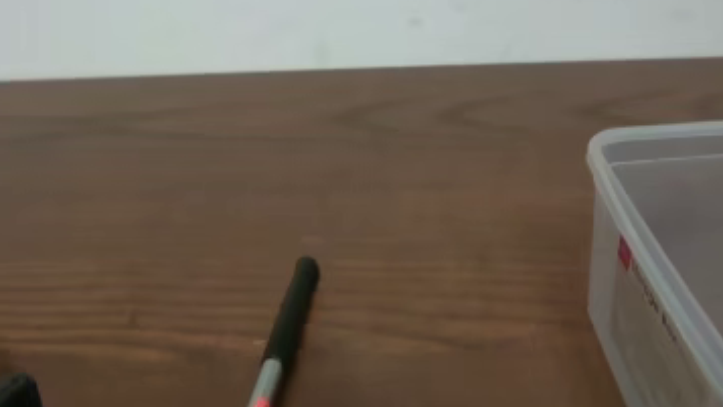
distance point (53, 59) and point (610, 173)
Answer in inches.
21.8 in
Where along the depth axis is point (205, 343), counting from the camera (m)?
0.343 m
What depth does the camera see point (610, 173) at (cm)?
26.5 cm
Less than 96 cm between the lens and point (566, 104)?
yes
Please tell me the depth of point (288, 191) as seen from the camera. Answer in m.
0.455 m
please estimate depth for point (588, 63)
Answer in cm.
60.5 cm
